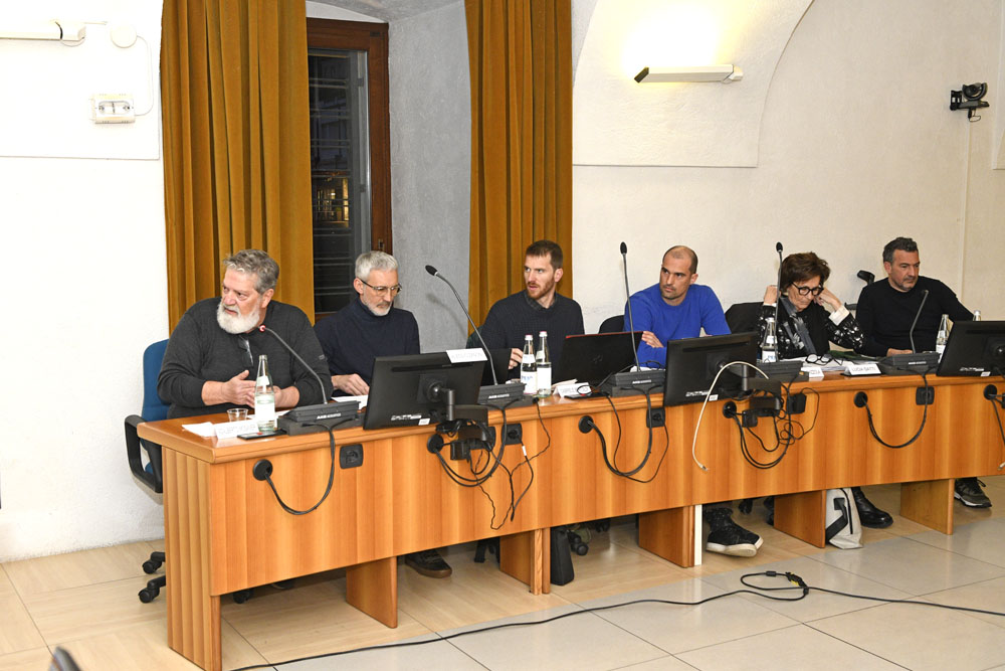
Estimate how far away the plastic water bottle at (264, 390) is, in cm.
315.2
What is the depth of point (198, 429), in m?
3.178
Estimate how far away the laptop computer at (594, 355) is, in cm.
382.6
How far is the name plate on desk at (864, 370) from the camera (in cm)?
431.6
